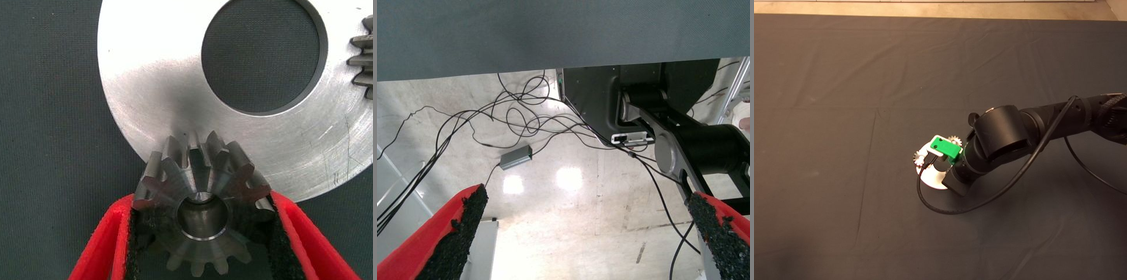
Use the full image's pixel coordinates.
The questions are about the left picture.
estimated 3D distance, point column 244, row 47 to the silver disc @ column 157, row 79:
4.0 centimetres
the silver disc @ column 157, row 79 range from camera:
11.8 centimetres
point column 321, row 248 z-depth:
7.2 centimetres
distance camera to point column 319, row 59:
12.1 centimetres
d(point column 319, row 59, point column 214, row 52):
4.4 centimetres
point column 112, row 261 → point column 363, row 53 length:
11.9 centimetres
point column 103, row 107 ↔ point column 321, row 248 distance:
10.0 centimetres
